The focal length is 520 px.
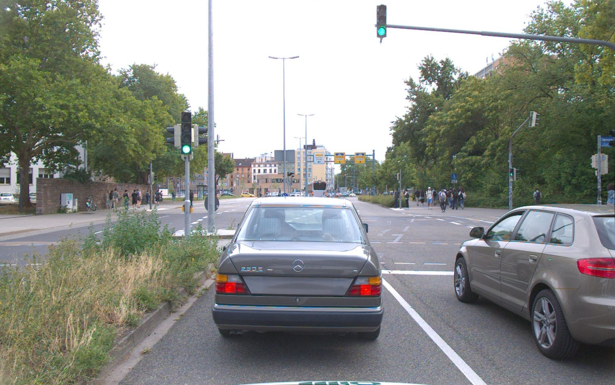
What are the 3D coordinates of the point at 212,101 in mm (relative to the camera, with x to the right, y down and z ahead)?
(-3424, -2859, 17626)

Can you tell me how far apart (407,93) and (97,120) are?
145 ft

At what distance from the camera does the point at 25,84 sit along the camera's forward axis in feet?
106

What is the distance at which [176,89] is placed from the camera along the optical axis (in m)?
71.9

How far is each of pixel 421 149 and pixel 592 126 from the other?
30.8 metres

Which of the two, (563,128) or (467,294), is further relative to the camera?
(563,128)

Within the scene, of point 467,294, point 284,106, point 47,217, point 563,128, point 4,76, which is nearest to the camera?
point 467,294

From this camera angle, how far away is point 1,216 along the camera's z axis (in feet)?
106

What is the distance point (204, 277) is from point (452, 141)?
52.8 metres

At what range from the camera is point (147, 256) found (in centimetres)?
757

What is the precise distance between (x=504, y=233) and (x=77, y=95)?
3421 cm

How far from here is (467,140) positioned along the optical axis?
49.5 m

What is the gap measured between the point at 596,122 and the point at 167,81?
52.9 meters

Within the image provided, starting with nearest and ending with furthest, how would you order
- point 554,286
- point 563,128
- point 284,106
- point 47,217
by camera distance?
point 554,286, point 47,217, point 563,128, point 284,106

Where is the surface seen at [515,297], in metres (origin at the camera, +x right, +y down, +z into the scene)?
(2.30, 1.17, 5.87)

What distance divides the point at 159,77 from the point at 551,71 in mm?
49660

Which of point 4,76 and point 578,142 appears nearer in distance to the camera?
point 4,76

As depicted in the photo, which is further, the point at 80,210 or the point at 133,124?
the point at 80,210

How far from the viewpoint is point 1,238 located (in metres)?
19.5

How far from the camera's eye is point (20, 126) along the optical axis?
108 feet

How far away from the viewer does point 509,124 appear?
5405 centimetres

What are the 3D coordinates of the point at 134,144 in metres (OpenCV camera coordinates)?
(-12.23, -2.94, 35.42)

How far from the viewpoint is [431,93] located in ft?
233
